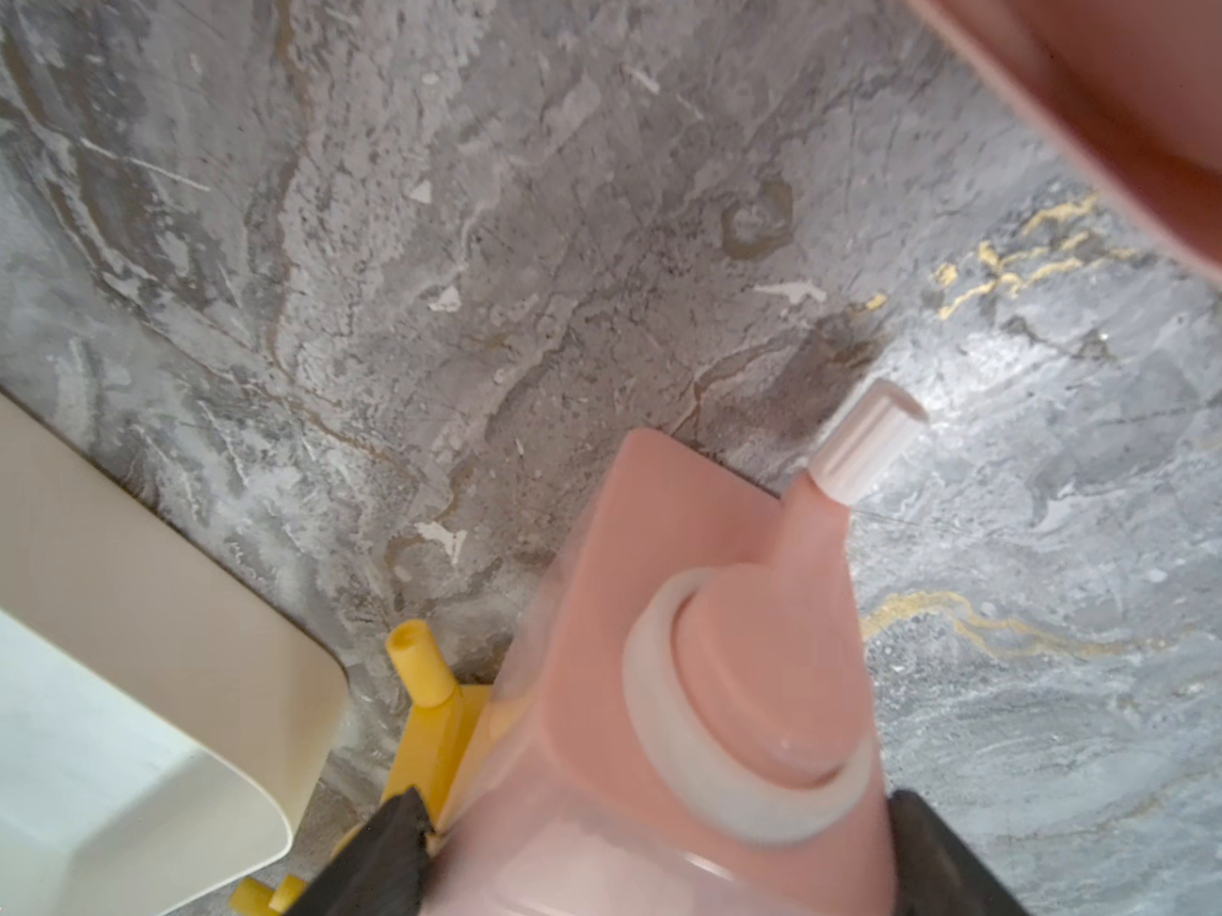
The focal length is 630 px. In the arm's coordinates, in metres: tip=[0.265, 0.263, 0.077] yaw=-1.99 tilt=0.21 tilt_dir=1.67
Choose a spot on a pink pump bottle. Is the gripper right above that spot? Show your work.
Pink pump bottle: pixel (664, 861)
Where the gripper would land: (659, 832)
Error right in the image: about 0.003 m
Error up in the image: about 0.016 m, after correcting for the viewing angle (in raw pixels, the point is below the landing spot)
Image right, in the arm's axes = (cos(yaw), sin(yaw)) = (cos(-1.99), sin(-1.99)) = (-0.407, -0.913)
Image up, in the arm's axes = (-sin(yaw), cos(yaw)) = (0.913, -0.407)
Move = error right * image right + error up * image up = 0.003 * (-0.407, -0.913) + 0.016 * (0.913, -0.407) = (0.013, -0.009) m
Target = tip + move = (0.265, 0.263) + (0.013, -0.009) = (0.278, 0.254) m
Length of the move = sqrt(0.013^2 + (-0.009)^2) = 0.016 m
Lined up (within 0.02 m)? 0.016 < 0.02, so yes
